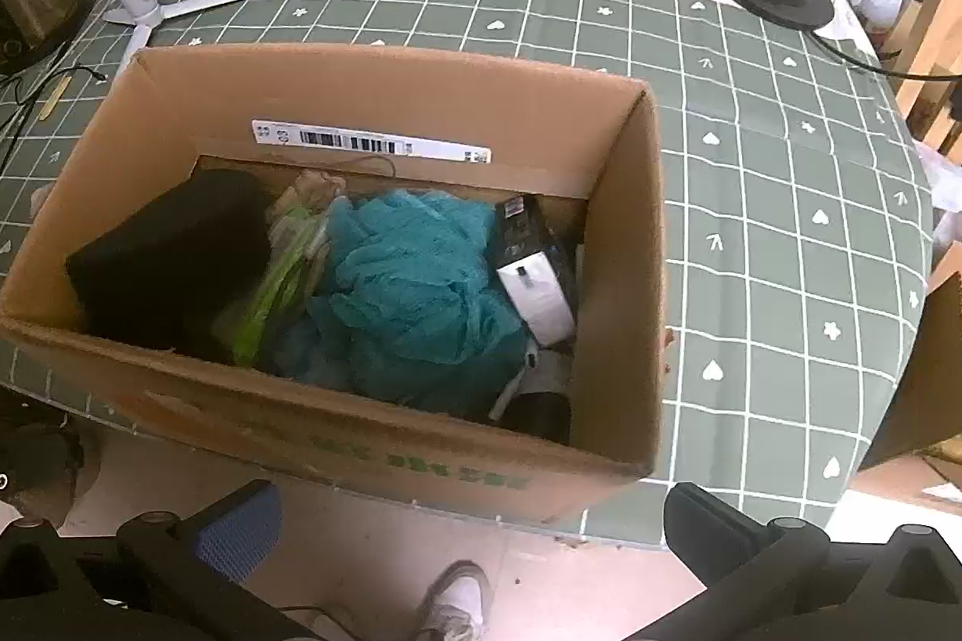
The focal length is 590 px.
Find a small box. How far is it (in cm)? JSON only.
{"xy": [529, 258], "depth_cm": 26.5}
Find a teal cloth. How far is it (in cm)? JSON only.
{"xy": [412, 322], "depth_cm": 26.6}
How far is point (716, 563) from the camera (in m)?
0.104
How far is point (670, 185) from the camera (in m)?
0.410
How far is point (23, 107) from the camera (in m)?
0.456
